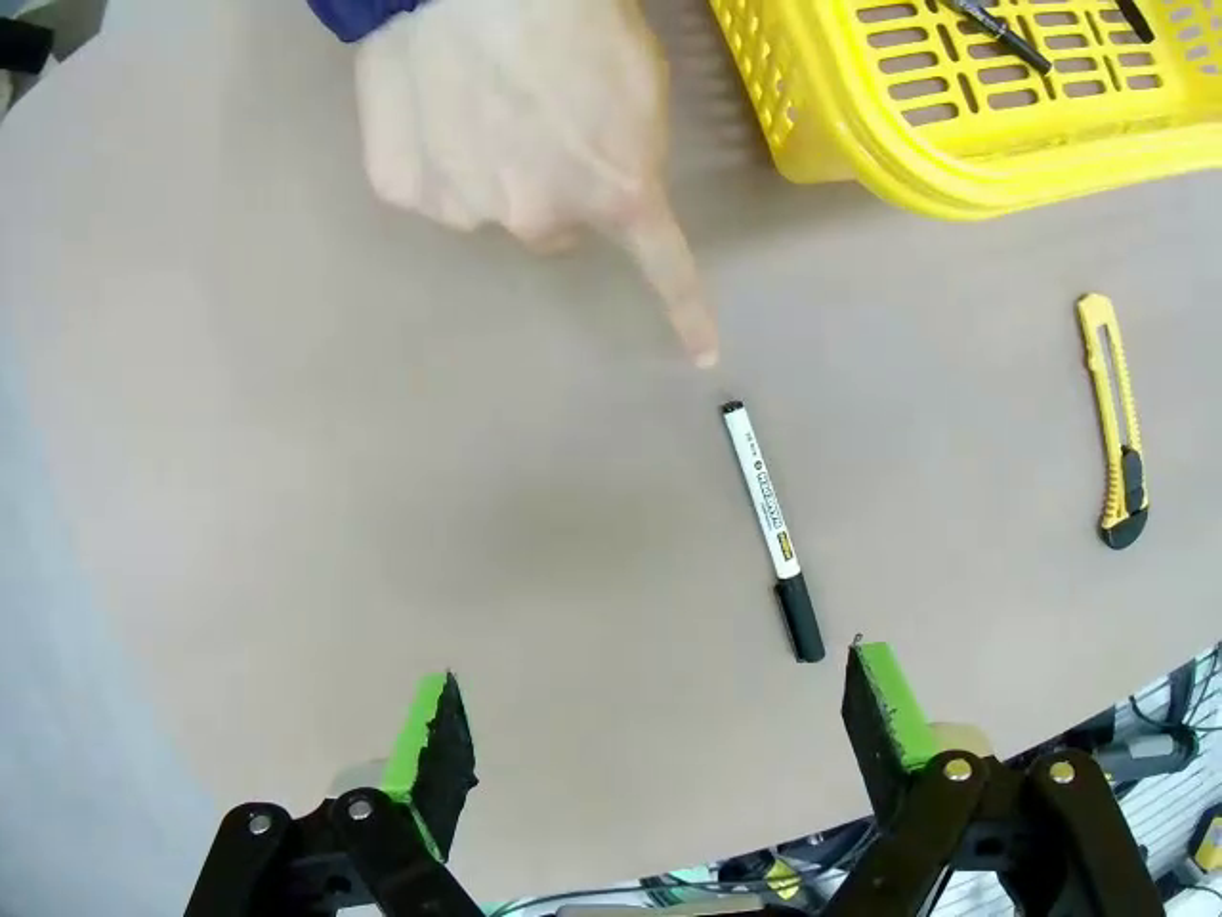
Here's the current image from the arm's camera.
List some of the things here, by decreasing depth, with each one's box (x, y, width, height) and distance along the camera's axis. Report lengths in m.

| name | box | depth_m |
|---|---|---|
| white and black marker | [722, 401, 103, 262] | 0.324 |
| yellow utility knife | [1077, 294, 72, 256] | 0.312 |

